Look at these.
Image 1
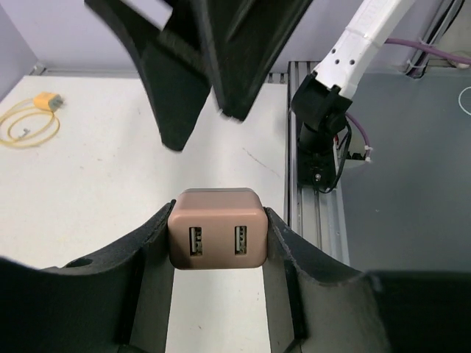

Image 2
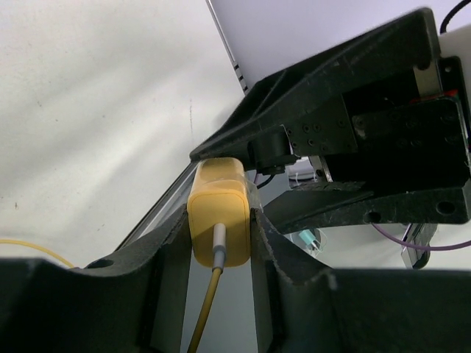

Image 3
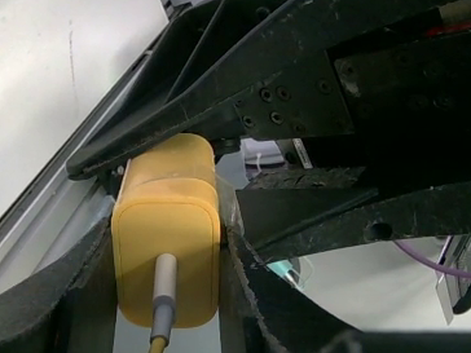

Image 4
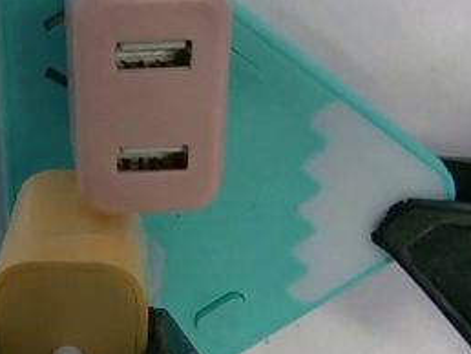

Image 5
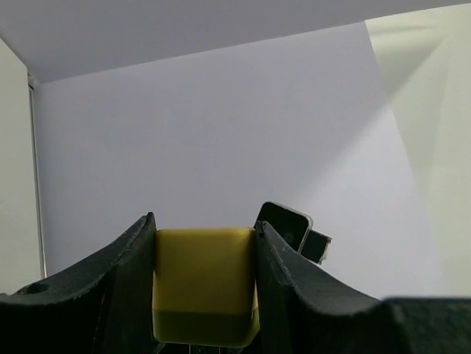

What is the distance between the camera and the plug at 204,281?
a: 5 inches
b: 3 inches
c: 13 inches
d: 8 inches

a

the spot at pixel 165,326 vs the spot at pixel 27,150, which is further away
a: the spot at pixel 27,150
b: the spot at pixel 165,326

a

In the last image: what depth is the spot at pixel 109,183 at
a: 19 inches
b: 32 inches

b

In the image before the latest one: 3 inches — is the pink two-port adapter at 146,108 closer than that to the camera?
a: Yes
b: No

b

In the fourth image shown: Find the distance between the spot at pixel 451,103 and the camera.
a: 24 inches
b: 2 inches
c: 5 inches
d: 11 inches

d

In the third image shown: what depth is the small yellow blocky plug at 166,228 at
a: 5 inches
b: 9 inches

a

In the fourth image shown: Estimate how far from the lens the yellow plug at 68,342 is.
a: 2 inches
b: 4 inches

b

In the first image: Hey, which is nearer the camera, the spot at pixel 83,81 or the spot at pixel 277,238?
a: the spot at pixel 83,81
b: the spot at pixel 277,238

b

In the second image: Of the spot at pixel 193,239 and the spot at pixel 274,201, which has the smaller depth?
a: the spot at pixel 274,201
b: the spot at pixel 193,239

b

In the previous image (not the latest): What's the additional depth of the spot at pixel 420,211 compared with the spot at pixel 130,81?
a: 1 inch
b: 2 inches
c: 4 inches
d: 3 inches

d

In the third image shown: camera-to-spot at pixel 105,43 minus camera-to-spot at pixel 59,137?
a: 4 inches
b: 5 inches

a

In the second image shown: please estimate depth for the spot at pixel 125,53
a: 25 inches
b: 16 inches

b

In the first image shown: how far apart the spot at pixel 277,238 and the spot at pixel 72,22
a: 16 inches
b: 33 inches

b

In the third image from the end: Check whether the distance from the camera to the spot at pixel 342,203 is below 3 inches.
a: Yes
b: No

b

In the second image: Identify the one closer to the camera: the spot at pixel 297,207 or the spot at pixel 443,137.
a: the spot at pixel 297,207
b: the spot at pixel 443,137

b

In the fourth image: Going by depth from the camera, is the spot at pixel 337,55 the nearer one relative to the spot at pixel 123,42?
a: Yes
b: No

b

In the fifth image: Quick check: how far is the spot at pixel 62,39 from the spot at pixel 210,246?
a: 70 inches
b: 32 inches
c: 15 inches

b

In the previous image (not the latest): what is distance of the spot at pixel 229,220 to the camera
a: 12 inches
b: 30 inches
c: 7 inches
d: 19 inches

c

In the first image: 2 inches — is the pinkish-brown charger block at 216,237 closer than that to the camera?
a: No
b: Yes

a

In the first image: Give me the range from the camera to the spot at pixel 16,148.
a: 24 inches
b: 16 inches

a

